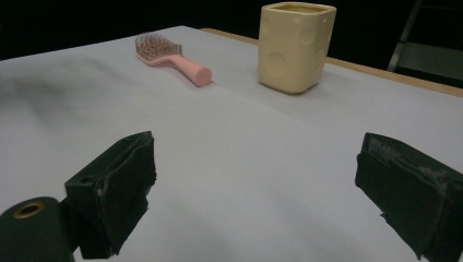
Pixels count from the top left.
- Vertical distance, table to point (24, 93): 0.0 centimetres
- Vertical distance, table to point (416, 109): 0.0 centimetres
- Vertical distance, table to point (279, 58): 5.0 centimetres
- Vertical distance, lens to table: 16.0 centimetres
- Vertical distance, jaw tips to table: 8.8 centimetres
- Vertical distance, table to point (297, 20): 10.0 centimetres
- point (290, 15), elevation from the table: 10.5 centimetres
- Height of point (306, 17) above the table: 10.5 centimetres
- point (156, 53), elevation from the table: 1.8 centimetres
